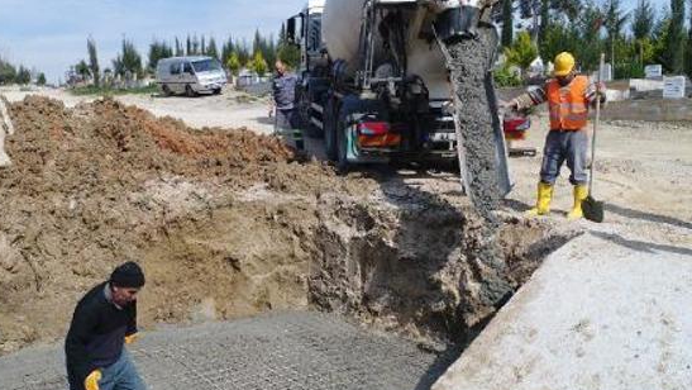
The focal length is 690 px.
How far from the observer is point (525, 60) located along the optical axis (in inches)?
1013

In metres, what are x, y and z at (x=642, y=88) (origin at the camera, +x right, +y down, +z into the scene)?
(7.92, -2.88, 19.10)

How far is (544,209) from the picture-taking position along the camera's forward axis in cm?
676

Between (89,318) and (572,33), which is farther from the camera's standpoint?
(572,33)

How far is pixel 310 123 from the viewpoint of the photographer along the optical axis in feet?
38.3

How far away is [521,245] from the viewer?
617cm

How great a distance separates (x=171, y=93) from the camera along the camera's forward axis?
86.5 feet

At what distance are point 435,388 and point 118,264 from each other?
3.83 metres

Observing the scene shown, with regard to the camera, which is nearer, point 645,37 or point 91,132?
point 91,132

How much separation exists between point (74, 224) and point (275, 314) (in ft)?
7.55

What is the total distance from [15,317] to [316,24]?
7.30m

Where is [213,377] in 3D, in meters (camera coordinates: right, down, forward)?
(-1.13, 1.56, 5.84)

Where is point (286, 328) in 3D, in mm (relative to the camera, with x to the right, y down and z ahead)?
(-604, 1350, 6968)

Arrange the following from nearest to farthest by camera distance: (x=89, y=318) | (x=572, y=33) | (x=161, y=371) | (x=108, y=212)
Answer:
1. (x=89, y=318)
2. (x=161, y=371)
3. (x=108, y=212)
4. (x=572, y=33)

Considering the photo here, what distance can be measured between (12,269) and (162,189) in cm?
179

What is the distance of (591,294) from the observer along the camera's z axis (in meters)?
4.78

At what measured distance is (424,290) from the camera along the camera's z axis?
6747 mm

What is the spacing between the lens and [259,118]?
18926 mm

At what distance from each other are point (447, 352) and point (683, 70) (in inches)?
677

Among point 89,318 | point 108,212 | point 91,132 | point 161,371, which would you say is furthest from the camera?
point 91,132

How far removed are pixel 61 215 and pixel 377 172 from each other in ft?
12.8

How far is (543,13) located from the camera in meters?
31.9

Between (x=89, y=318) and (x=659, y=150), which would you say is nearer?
(x=89, y=318)
